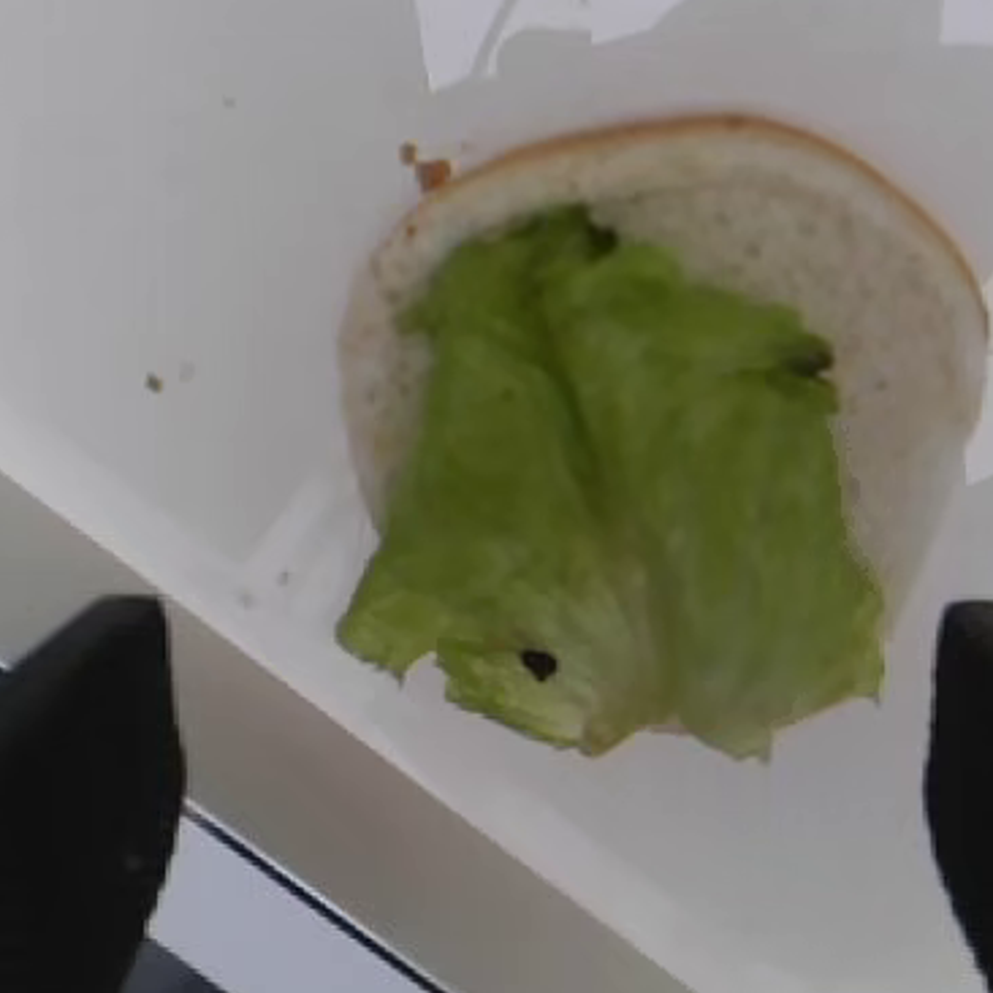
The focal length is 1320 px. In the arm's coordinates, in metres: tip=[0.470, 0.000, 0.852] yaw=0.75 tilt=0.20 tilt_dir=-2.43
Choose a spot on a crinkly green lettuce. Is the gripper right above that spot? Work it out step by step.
Crinkly green lettuce: at (619, 484)
Going straight down, the gripper lands at: (629, 469)
Gap right in the image ≈ -0.002 m
Gap up in the image ≈ -0.004 m
Image right, in the arm's axes = (cos(yaw), sin(yaw)) = (cos(0.75), sin(0.75)) = (0.732, 0.682)
Image up, in the arm's axes = (-sin(yaw), cos(yaw)) = (-0.682, 0.732)
Move = gap right × image right + gap up × image up = -0.002 × (0.732, 0.682) + (-0.004) × (-0.682, 0.732) = (0.001, -0.004) m
Goal = tip + move = (0.470, 0.000) + (0.001, -0.004) = (0.471, -0.004) m
Distance to move = √(0.001² + (-0.004)²) = 0.004 m
Lined up (within 0.02 m)? 0.004 < 0.02, so yes
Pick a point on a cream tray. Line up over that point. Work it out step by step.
Cream tray: at (90, 131)
Going straight down, the gripper lands at: (629, 469)
Gap right in the image ≈ -0.082 m
Gap up in the image ≈ 0.032 m
Image right, in the arm's axes = (cos(yaw), sin(yaw)) = (cos(0.75), sin(0.75)) = (0.732, 0.682)
Image up, in the arm's axes = (-sin(yaw), cos(yaw)) = (-0.682, 0.732)
Move = gap right × image right + gap up × image up = -0.082 × (0.732, 0.682) + 0.032 × (-0.682, 0.732) = (-0.082, -0.033) m
Goal = tip + move = (0.470, 0.000) + (-0.082, -0.033) = (0.388, -0.033) m
Distance to move = √((-0.082)² + (-0.033)²) = 0.088 m
Lined up before moving (within 0.02 m)? 0.088 ≥ 0.02, so no
